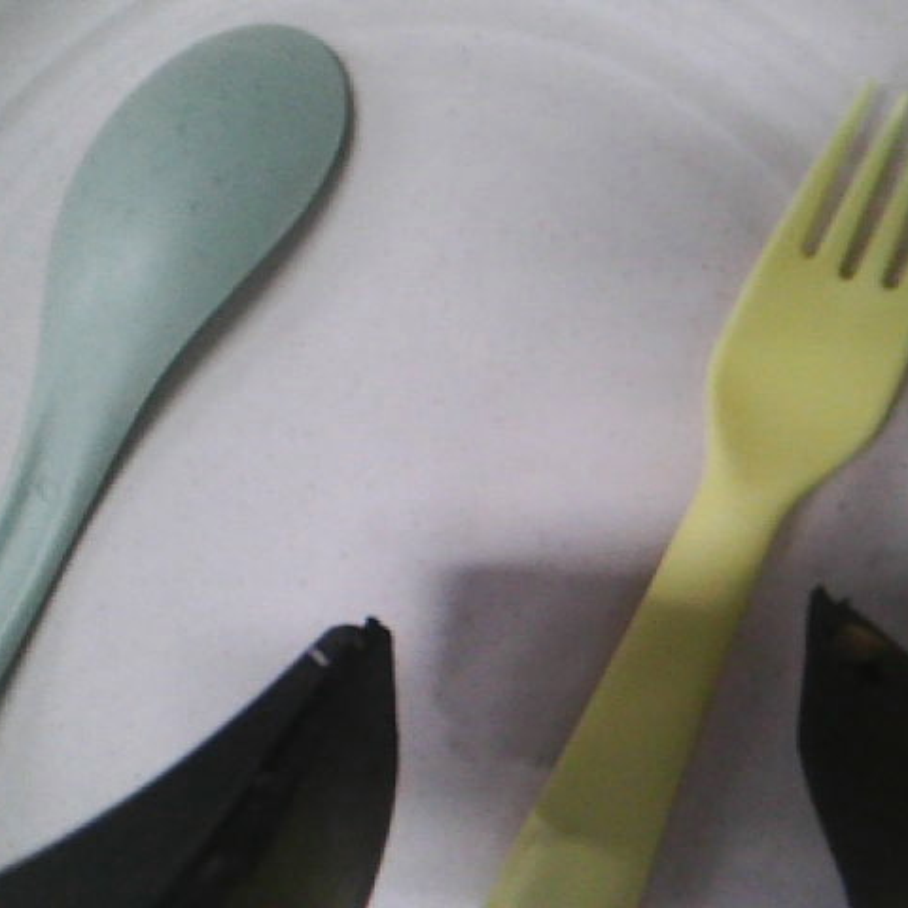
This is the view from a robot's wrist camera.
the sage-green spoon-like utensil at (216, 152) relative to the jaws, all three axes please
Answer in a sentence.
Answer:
To touch the sage-green spoon-like utensil at (216, 152), the robot must shift its gripper 5.6 centimetres left, 6.1 centimetres up and 4.5 centimetres forward.
